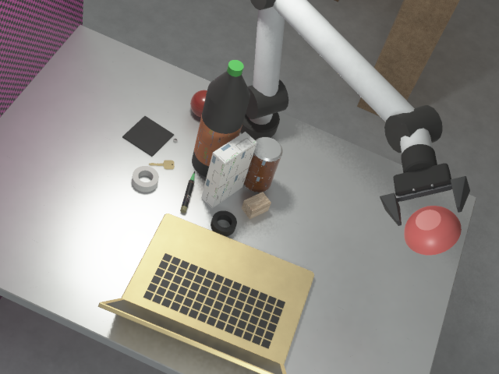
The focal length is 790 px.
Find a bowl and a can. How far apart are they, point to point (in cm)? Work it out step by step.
Bowl: pixel (432, 230), depth ≈ 135.6 cm
Can: pixel (263, 164), depth ≈ 166.5 cm
Offset across the image ≈ 31.2 cm
Depth offset = 166.5 - 135.6 = 30.9 cm
Straight-line distance = √(offset across the image² + depth offset²) = √(31.2² + 30.9²) = 43.9 cm
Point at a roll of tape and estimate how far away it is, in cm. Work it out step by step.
Location: (146, 172)
Edge pixels: (132, 179), (157, 179)
Span in the image = 157 - 132 = 25 px
True span ≈ 5.5 cm
Distance from the camera = focal length · true span / span in the image = 790 · 5.5 / 25 = 173.8 cm
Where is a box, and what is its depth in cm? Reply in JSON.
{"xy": [228, 169], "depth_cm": 161.1}
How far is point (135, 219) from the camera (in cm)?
164.4
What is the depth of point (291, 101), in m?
2.960
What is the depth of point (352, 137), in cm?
291.2
